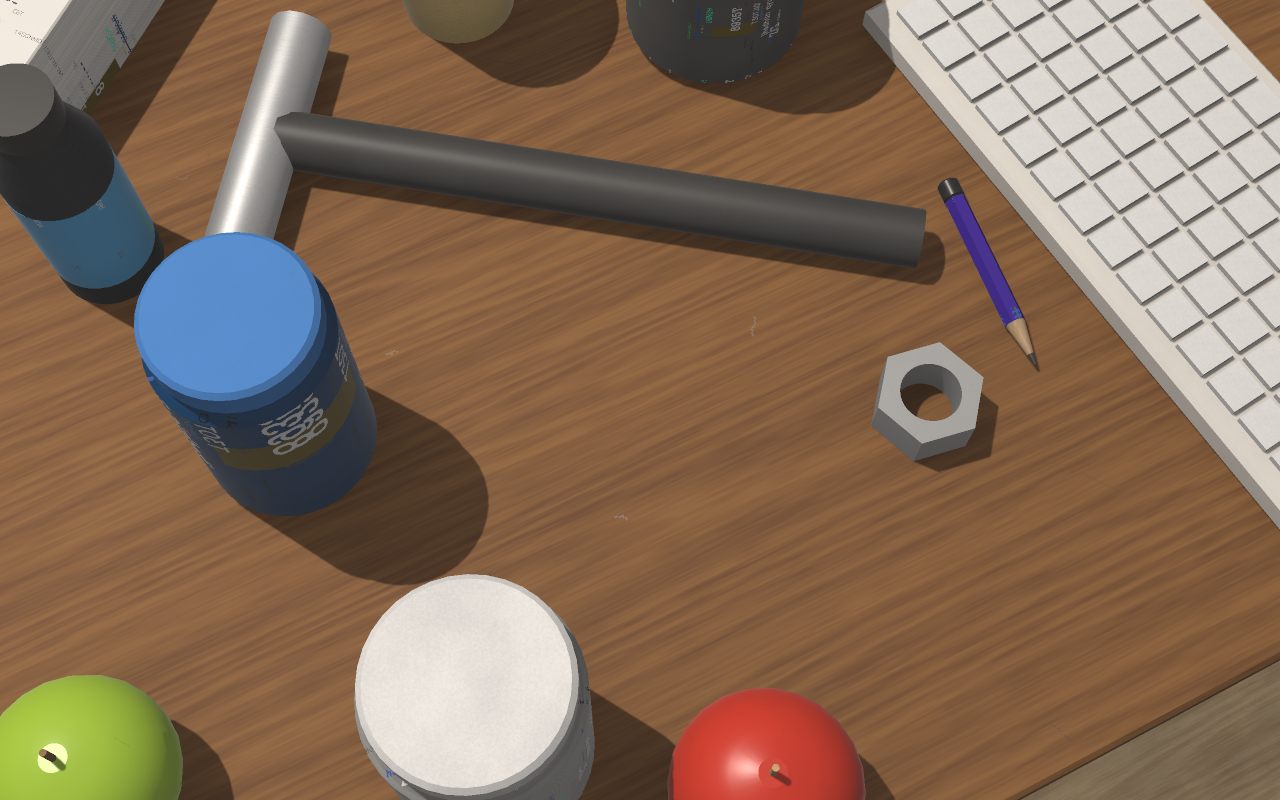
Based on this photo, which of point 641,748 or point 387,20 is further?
point 387,20

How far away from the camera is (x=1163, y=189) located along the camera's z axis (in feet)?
2.259

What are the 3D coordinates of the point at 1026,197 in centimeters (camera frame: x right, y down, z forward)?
(16.2, -8.5, 68.7)

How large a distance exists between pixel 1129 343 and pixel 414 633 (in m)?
0.330

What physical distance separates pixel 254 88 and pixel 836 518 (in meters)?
0.303

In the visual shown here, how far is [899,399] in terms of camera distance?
0.645 metres

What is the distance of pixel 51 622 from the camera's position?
63.0 centimetres

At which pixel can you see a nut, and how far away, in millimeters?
[940,376], 659 millimeters

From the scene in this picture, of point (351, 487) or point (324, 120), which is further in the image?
point (324, 120)

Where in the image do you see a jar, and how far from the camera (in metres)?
(475,695), 0.504 metres

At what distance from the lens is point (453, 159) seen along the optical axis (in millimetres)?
679

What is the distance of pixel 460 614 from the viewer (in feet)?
1.685

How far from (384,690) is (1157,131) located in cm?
40.9

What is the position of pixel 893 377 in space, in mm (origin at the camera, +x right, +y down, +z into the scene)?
(100, -9, 649)

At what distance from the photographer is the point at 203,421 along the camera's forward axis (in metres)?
0.552

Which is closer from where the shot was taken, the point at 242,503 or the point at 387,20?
the point at 242,503

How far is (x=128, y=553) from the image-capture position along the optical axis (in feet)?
2.101

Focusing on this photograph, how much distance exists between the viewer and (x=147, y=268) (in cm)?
67.5

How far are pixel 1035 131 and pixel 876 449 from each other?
6.16 inches
